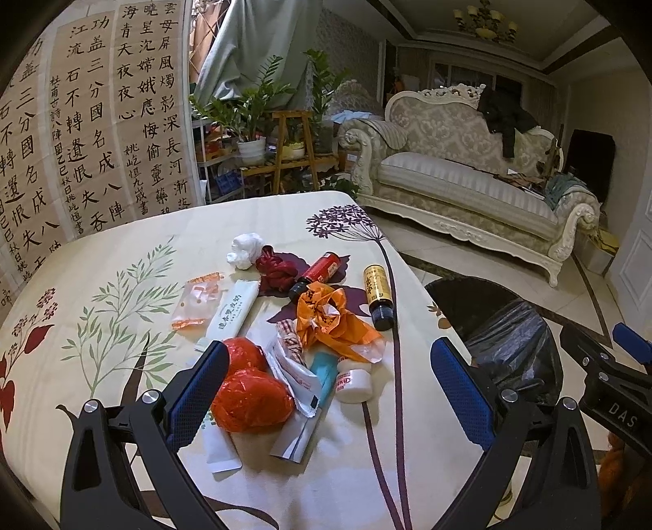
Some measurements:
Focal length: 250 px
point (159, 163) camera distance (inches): 31.0
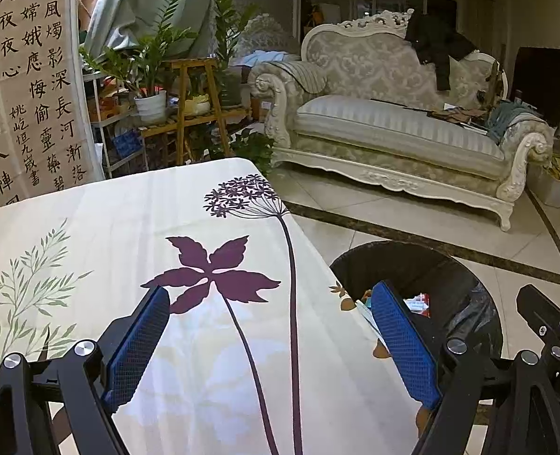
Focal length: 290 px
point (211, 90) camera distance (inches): 47.4
